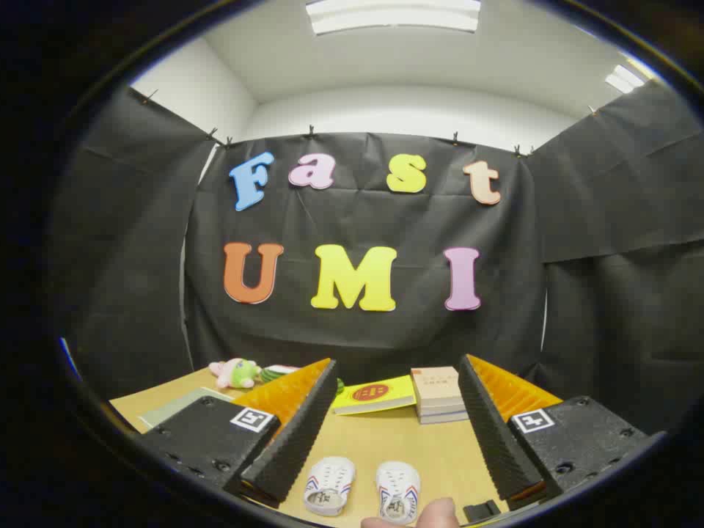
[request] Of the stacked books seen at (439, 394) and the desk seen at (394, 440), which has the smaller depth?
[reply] desk
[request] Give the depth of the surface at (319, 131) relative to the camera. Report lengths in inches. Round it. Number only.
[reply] 58
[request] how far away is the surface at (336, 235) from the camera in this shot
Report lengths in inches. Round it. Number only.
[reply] 46
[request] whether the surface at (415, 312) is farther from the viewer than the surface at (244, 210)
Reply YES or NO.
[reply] NO.
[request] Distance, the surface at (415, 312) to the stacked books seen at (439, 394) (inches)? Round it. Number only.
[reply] 19
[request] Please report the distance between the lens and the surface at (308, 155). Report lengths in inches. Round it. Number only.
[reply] 53
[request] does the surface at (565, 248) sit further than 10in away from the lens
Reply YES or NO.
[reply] YES.
